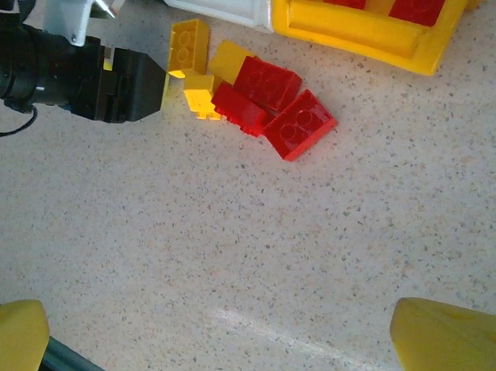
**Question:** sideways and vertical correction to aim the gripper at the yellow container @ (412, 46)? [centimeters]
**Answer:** 12.0 right, 5.6 up

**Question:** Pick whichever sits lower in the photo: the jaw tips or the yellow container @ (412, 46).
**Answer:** the jaw tips

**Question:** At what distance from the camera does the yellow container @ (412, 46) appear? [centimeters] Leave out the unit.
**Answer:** 21.2

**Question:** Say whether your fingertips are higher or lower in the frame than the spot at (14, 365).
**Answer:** higher

